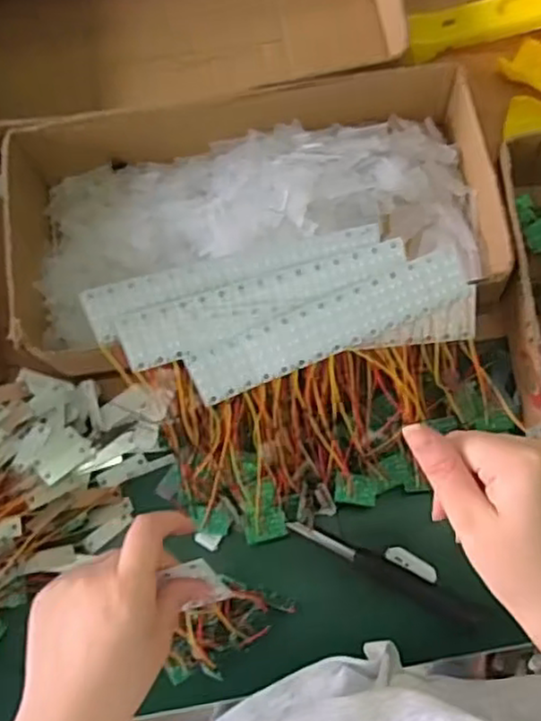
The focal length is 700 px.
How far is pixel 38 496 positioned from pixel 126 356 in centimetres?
15.2

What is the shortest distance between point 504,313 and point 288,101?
29.0 centimetres

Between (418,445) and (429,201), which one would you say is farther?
(429,201)

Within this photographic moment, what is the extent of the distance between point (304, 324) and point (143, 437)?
0.195m

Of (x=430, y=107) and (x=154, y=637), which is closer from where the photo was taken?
(x=154, y=637)

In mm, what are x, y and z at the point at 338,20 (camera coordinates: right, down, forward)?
(74, -347, 772)

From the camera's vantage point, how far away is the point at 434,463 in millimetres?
316

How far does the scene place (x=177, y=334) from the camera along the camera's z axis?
0.585 m

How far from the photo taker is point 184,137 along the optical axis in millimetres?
727

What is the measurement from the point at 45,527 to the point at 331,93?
0.480 metres

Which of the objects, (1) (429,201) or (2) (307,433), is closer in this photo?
(2) (307,433)

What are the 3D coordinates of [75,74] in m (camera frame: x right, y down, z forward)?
(-0.200, -0.294, 0.808)

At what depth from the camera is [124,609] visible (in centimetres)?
34.7

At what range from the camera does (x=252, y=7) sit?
787 mm

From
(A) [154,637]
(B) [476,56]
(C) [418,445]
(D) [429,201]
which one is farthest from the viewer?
(B) [476,56]

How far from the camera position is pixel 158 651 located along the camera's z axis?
14.38 inches

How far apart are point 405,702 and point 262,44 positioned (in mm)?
673

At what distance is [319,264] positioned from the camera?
577 millimetres

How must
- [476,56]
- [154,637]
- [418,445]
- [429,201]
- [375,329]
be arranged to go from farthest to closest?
1. [476,56]
2. [429,201]
3. [375,329]
4. [154,637]
5. [418,445]

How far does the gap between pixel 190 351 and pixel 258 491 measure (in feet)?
0.434

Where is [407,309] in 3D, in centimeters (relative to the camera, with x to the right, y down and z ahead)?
(11.4, -4.1, 58.3)

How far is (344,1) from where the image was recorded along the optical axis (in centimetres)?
77.5

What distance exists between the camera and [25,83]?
79.3cm
